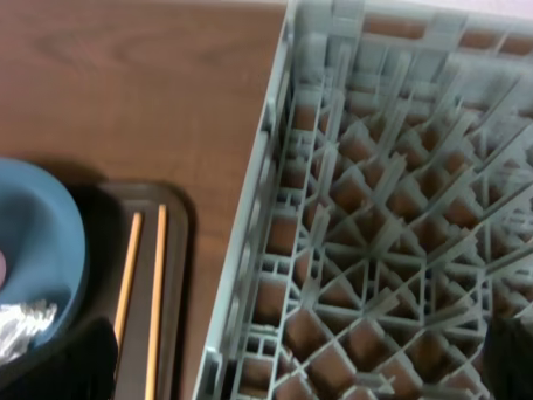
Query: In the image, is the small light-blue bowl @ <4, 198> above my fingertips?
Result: Yes.
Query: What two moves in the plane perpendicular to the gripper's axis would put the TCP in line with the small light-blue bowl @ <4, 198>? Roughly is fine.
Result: Move 27cm to the left and 6cm down.
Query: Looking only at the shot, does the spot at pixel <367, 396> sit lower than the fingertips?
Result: Yes.
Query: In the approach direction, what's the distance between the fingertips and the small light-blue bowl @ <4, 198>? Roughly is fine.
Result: The small light-blue bowl @ <4, 198>: 25cm.
